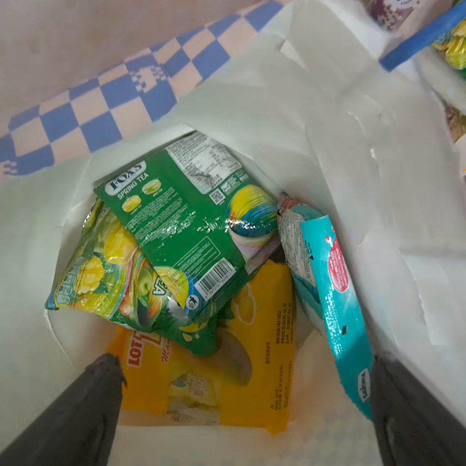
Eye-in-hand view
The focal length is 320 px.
Q1. Width of the green packet located at <199, 217> greater than 170 millimeters? Write 1 for yes and 0 for no.
A1. 0

Q2. Say the depth of the orange-yellow packet located at <231, 389>. Give it in mm. Tell me briefly.
A2. It's about 277 millimeters away.

Q3. Find the real distance, not the image one, between the green packet located at <199, 217> and the teal packet located at <324, 286>. Give it in mm. Tell me briefly.
A3. approx 145 millimeters

